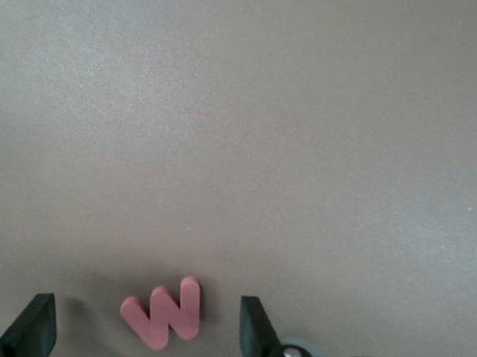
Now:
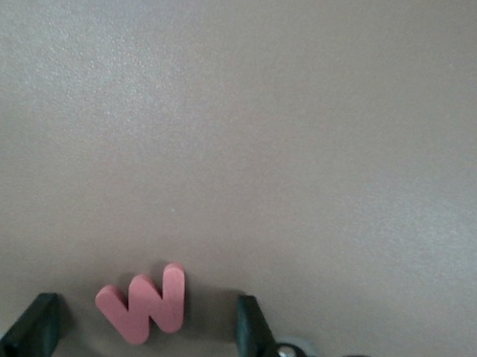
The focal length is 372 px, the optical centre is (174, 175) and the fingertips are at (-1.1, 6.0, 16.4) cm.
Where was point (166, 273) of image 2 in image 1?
[182, 285]
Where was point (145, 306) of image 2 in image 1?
[165, 315]
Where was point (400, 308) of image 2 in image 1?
[396, 316]
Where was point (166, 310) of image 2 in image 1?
[183, 319]
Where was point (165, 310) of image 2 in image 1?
[183, 319]
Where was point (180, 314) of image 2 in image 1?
[196, 322]
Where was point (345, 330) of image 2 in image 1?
[350, 334]
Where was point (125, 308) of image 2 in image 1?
[147, 318]
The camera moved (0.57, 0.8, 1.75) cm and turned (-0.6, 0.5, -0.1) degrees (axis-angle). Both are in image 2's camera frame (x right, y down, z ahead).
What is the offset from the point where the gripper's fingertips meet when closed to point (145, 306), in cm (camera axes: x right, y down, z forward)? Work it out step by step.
Same point in image 1: (165, 315)
Lens distortion: small
With the camera's turn undone = (165, 315) rotated by (0.6, -0.5, 0.1) degrees = (162, 311)
Shift in x = 162 - 145 = 17 px
Pixels from centre = 162 - 174 = -12 px
Depth = (focal length * move right - pixels from centre * move ahead) / shift = (372 * 0.57 - (-12) * 1.75) / 17 = (212.04 - (-21)) / 17 = 233.04 / 17 = 13.7 cm
Right of the camera = (x - centre x) * depth / focal length = (145 - 174) * 13.7 / 372 = -1.1 cm
Down from the camera = (y - centre y) * depth / focal length = (306 - 175) * 13.7 / 372 = 4.8 cm
From the fingertips = (right, down, depth) - fingertips = (-1.1, 4.8, 13.7) - (-1.1, 6.0, 16.4) = (0.0, -1.2, -2.7) cm
If I closed now, would that point be between the fingertips? maybe
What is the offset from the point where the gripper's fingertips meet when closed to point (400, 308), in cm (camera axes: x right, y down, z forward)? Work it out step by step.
Same point in image 1: (396, 316)
Lens distortion: small, but the shift is too small to rely on once the turn is undone
Depth by eye: about 15.2 cm
Right of the camera: about 9.4 cm
Down from the camera: about 5.5 cm
From the fingertips = (right, down, depth) - fingertips = (9.4, 5.5, 15.2) - (-1.1, 6.0, 16.4) = (10.5, -0.5, -1.2) cm
If I closed now, would that point be between the fingertips? no
